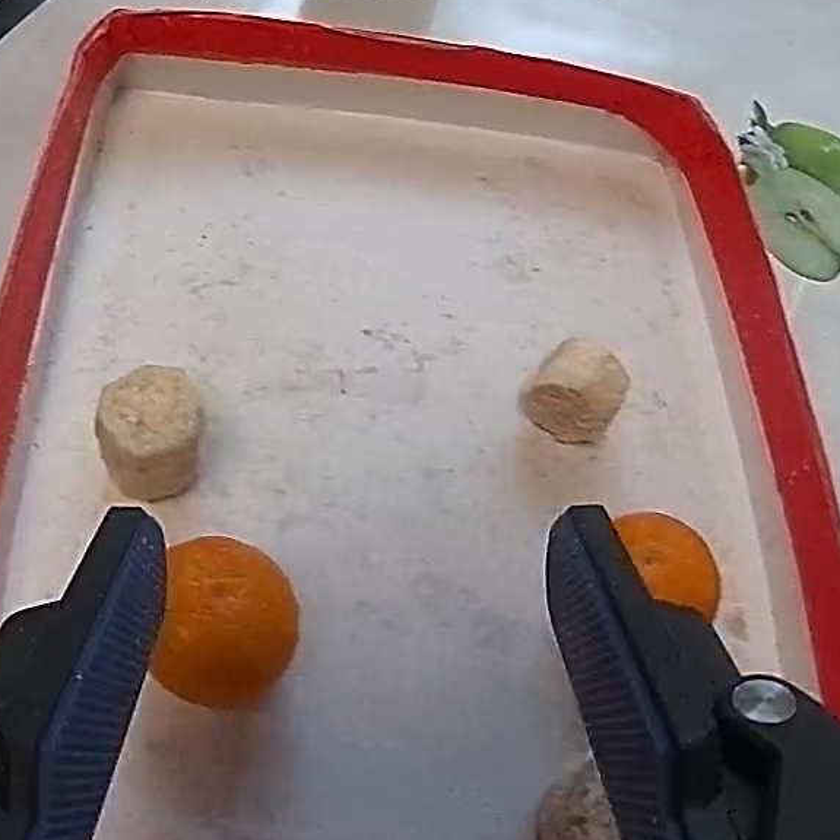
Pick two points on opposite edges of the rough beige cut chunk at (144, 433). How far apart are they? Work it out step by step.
Physical span ≈ 2.3 cm
Edge pixels: (95, 433), (200, 433)
Apparent span = 200 - 95 = 105 px
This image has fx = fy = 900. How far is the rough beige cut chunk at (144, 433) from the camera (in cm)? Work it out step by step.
Distance from the camera = focal length · physical span / apparent span = 900 · 2.3 / 105 = 19.7 cm
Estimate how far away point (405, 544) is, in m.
0.210
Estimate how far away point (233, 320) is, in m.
0.240
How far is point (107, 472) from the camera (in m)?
0.199
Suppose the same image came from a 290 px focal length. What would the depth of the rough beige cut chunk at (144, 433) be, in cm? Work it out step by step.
Distance from the camera = focal length · physical span / apparent span = 290 · 2.3 / 105 = 6.4 cm
